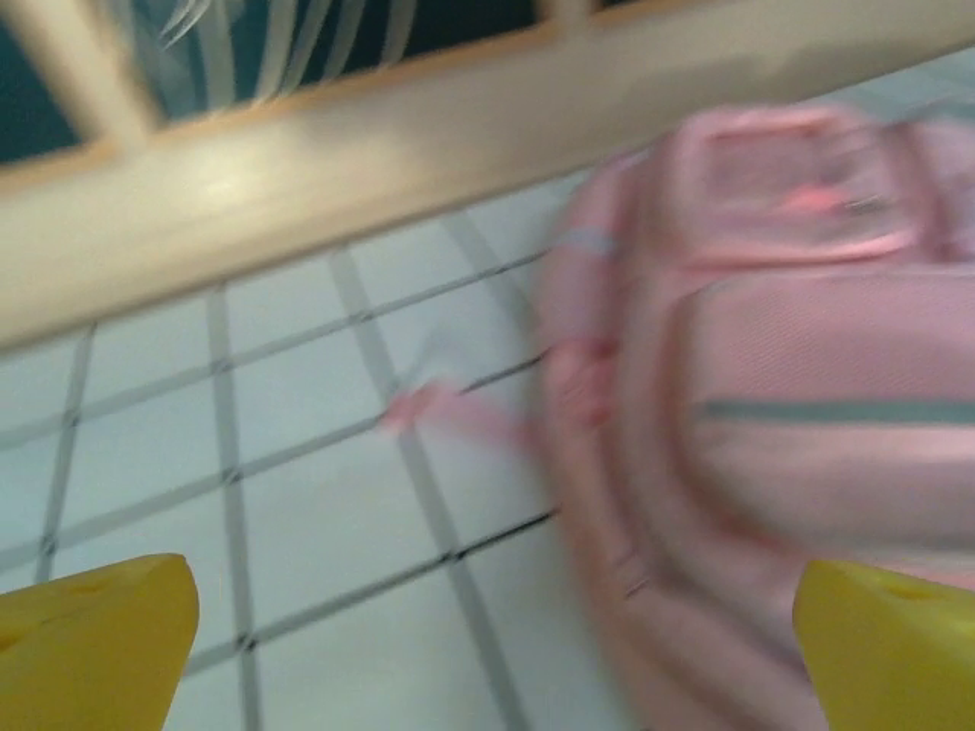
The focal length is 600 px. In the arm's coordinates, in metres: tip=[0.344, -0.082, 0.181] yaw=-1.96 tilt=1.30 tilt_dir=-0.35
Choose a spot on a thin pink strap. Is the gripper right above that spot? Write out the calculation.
Thin pink strap: at (434, 408)
Going straight down, the gripper lands: below the picture
Offset right in the picture: about -0.055 m
Offset up in the picture: about 0.199 m
Picture right, in the arm's axes = (cos(yaw), sin(yaw)) = (cos(-1.96), sin(-1.96)) = (-0.379, -0.925)
Picture up, in the arm's axes = (-sin(yaw), cos(yaw)) = (0.925, -0.379)
Move = offset right * picture right + offset up * picture up = -0.055 * (-0.379, -0.925) + 0.199 * (0.925, -0.379) = (0.205, -0.025) m
New position = tip + move = (0.344, -0.082) + (0.205, -0.025) = (0.549, -0.107) m
Distance to move = sqrt(0.205^2 + (-0.025)^2) = 0.207 m
Lined up (within 0.02 m)? 0.207 >= 0.02, so no
